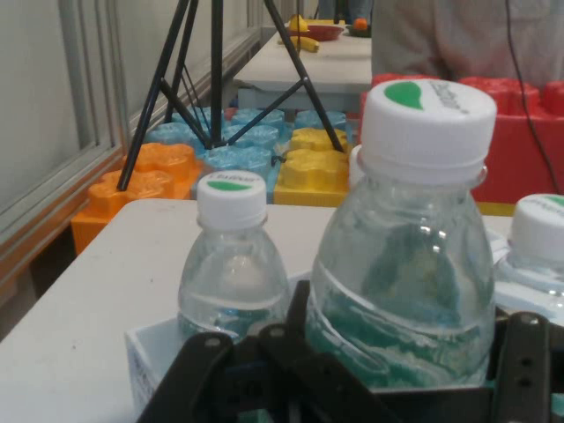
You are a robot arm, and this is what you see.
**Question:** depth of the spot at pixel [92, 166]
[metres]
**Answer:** 0.925 m

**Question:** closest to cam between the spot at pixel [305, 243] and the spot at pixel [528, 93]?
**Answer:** The spot at pixel [305, 243]

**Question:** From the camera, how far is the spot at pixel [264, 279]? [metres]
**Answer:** 0.262 m

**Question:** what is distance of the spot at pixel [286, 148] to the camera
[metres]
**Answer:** 1.122 m

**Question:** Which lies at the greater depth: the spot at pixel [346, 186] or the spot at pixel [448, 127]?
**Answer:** The spot at pixel [346, 186]

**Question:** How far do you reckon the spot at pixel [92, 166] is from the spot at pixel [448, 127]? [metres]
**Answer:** 0.882 m

